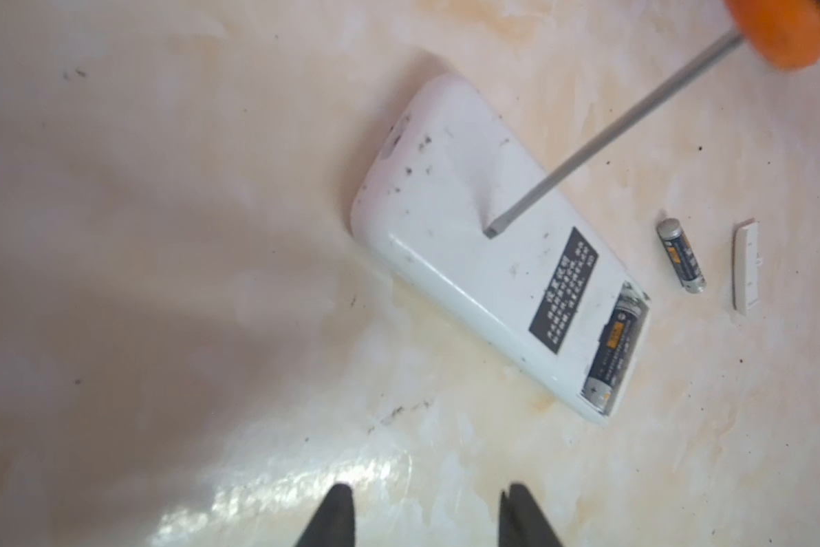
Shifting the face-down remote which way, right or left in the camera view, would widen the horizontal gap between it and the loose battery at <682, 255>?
left

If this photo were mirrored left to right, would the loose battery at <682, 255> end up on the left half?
yes

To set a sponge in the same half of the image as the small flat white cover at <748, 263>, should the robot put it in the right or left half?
right

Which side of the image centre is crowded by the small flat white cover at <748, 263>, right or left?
right

